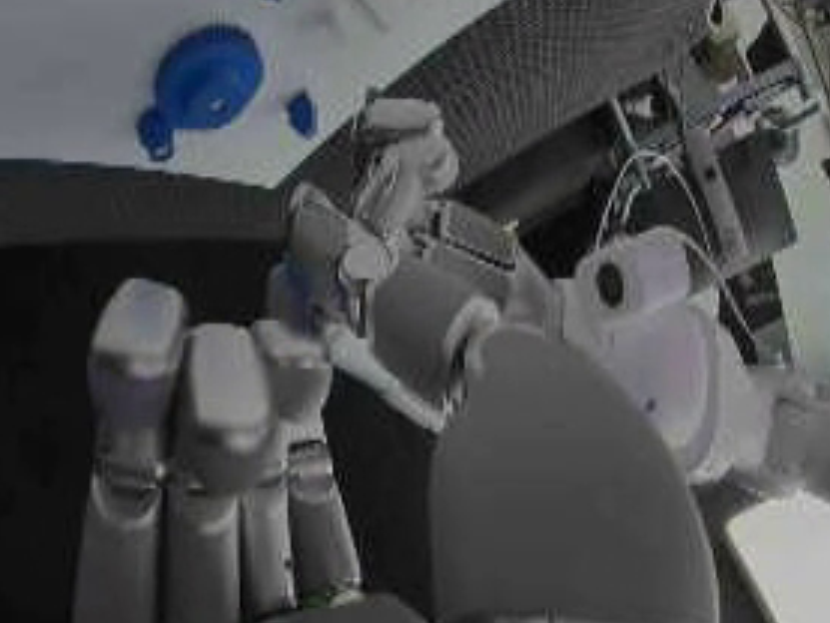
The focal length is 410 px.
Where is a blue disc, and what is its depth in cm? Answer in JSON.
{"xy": [208, 79], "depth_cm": 18.2}
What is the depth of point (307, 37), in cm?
21.0
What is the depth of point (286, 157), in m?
0.333
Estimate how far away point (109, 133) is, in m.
0.194
